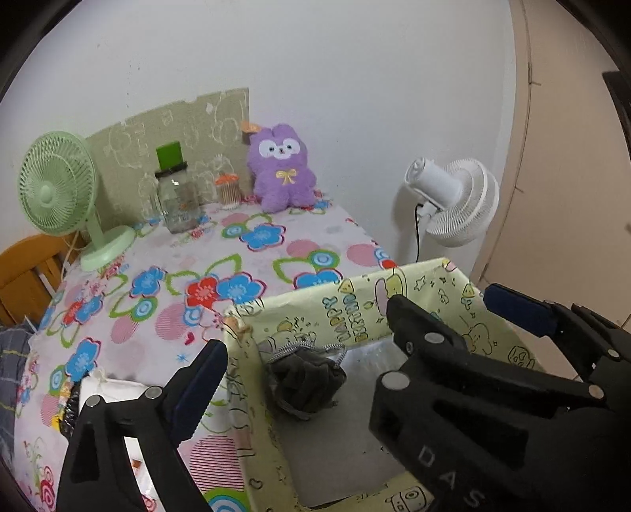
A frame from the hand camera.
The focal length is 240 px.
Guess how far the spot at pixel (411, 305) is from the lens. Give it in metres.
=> Somewhere near 0.102m.
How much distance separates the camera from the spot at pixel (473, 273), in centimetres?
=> Depth: 112.1cm.
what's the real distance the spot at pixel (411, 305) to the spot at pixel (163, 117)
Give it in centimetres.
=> I get 61.9cm.
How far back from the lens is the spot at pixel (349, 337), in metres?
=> It's 0.201m away.
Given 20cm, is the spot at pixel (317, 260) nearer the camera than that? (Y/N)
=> N
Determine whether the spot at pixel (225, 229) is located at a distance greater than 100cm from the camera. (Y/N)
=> N
